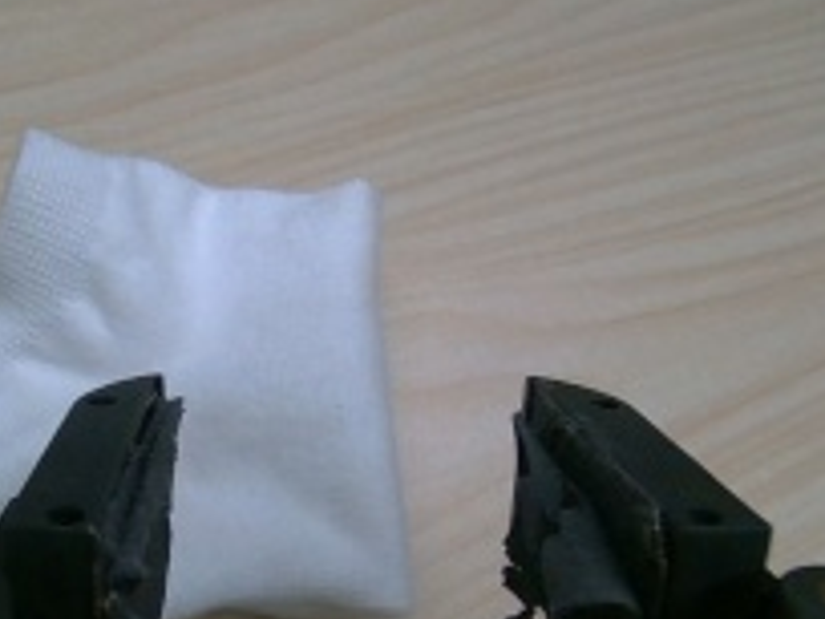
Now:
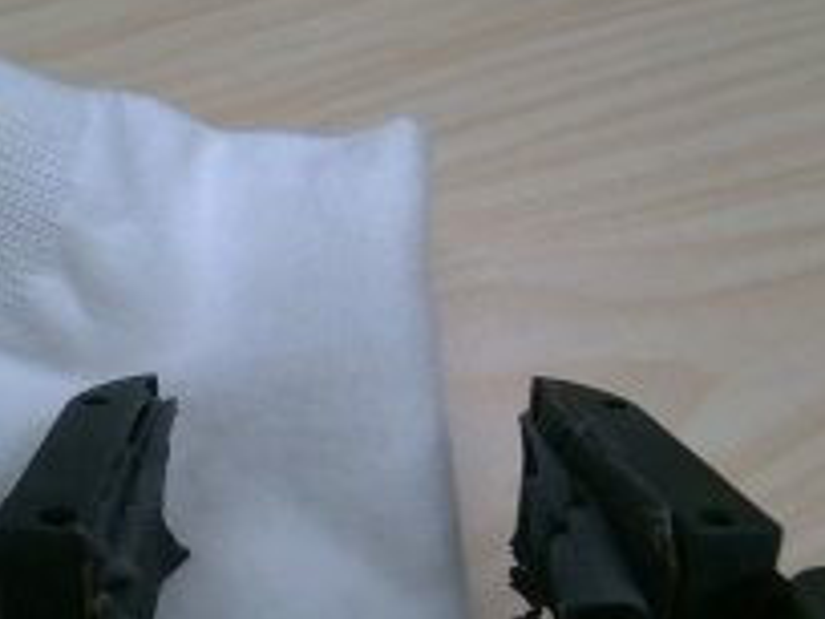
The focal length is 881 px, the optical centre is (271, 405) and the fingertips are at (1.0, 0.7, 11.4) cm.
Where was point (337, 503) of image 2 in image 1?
[305, 474]
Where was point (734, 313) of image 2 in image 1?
[629, 336]
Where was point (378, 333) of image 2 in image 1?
[338, 346]
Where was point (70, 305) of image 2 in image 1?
[97, 323]
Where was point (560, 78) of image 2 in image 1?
[492, 144]
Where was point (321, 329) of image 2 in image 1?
[293, 343]
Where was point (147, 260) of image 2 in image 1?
[157, 289]
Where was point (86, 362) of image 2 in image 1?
[108, 368]
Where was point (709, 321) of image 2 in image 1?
[610, 343]
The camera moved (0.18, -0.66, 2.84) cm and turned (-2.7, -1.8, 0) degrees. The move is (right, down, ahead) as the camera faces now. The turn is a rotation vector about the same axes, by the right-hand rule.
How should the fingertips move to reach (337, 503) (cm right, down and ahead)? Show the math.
Same point in image 1: (305, 474)
Lens distortion: small
With the camera's turn undone = (305, 474) rotated by (2.7, 1.8, 0) degrees = (333, 432)
Shift in y = 432 − 503 = -71 px
Pixels from centre = 432 − 405 = 27 px
Depth = (focal length × move down − pixels from centre × move ahead) / shift = (881 × (-0.66) − 27 × 2.84) / (-71) = (-581.46 − 76.68) / (-71) = -658.14 / (-71) = 9.3 cm
Right of the camera = (x − centre x) × depth / focal length = (337 − 271) × 9.3 / 881 = 0.7 cm
Down from the camera = (y − centre y) × depth / focal length = (503 − 405) × 9.3 / 881 = 1.0 cm
From the fingertips = (right, down, depth) − fingertips = (0.7, 1.0, 9.3) − (1.0, 0.7, 11.4) = (-0.3, 0.3, -2.1) cm
Between the fingers? yes
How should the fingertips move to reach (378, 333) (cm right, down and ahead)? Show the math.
Same point in image 1: (338, 346)
Lens distortion: small
With the camera's turn undone = (338, 346) rotated by (2.7, 1.8, 0) degrees = (366, 304)
Shift in y = 304 − 333 = -29 px
Pixels from centre = 304 − 405 = -101 px
Depth = (focal length × move down − pixels from centre × move ahead) / shift = (881 × (-0.66) − (-101) × 2.84) / (-29) = (-581.46 − (-286.84)) / (-29) = -294.62 / (-29) = 10.2 cm
Right of the camera = (x − centre x) × depth / focal length = (378 − 271) × 10.2 / 881 = 1.2 cm
Down from the camera = (y − centre y) × depth / focal length = (333 − 405) × 10.2 / 881 = -0.8 cm
From the fingertips = (right, down, depth) − fingertips = (1.2, -0.8, 10.2) − (1.0, 0.7, 11.4) = (0.2, -1.5, -1.2) cm
Between the fingers? no
